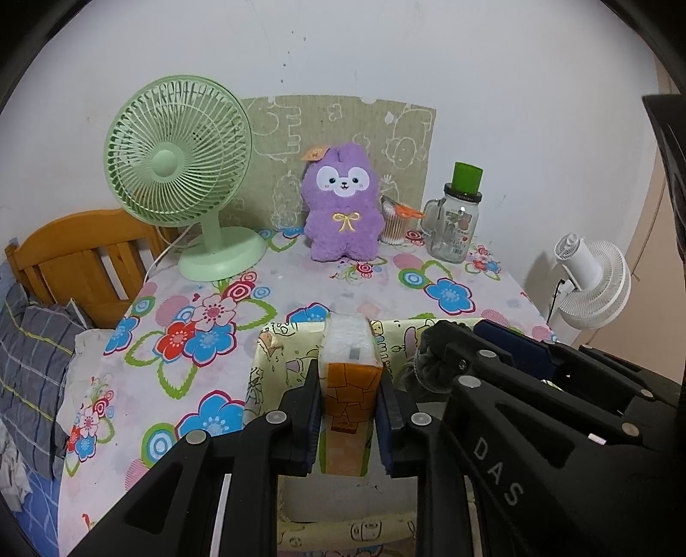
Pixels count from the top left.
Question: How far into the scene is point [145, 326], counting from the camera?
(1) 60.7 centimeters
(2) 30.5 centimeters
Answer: 2

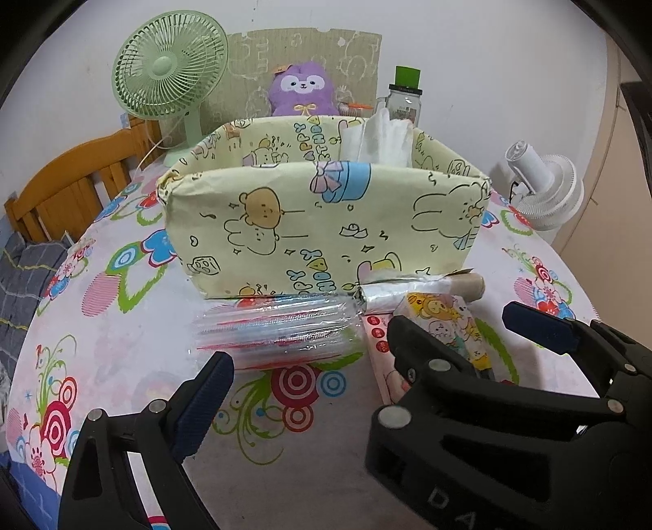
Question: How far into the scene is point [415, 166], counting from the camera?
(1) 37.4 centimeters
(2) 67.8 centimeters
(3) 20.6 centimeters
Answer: 3

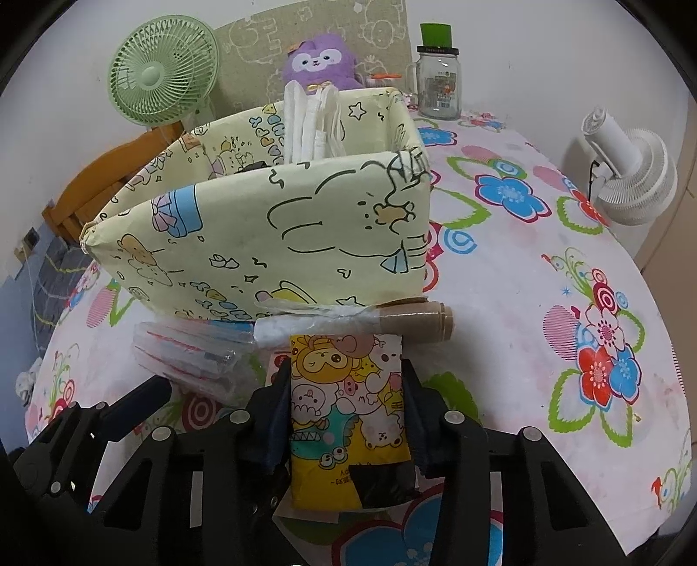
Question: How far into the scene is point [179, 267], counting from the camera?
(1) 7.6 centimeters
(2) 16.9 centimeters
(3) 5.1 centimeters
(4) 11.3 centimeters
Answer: 4

